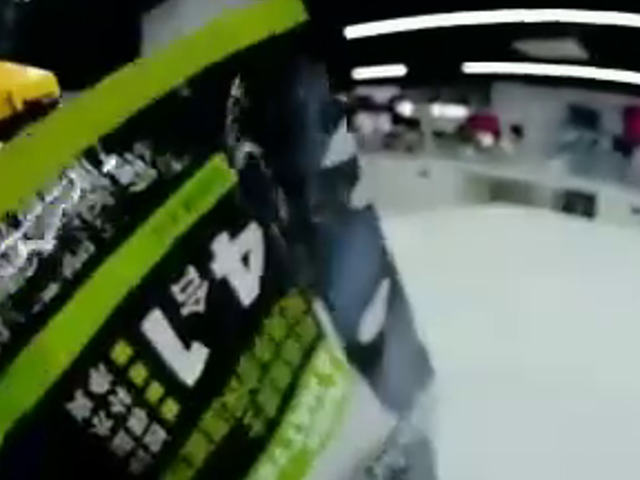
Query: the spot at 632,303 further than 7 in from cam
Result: yes
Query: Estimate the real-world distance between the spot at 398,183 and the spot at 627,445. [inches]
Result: about 101.8 in
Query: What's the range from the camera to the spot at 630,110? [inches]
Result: about 148.5 in
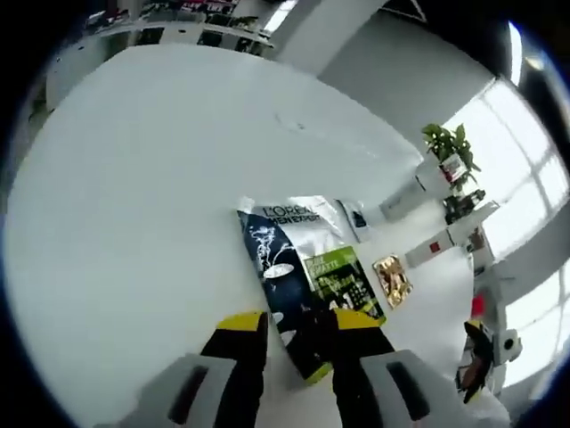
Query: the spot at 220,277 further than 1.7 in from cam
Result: yes
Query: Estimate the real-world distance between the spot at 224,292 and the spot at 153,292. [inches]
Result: about 1.0 in
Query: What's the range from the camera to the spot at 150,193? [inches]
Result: about 2.5 in
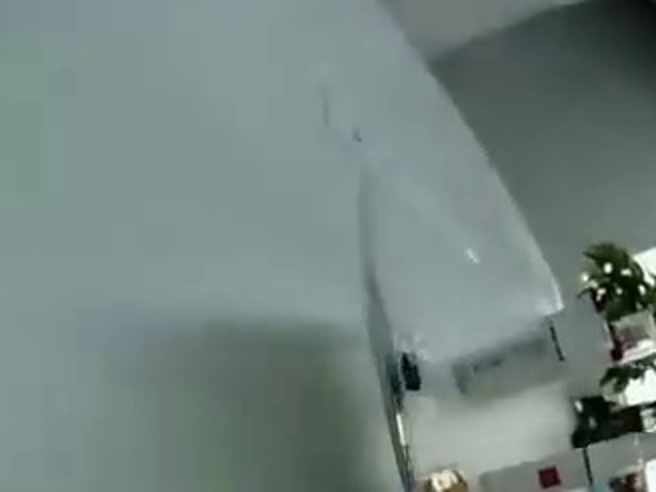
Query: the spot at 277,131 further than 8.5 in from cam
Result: no
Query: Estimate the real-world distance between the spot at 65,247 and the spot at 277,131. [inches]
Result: about 4.1 in
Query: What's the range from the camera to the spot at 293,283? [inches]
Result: about 5.4 in
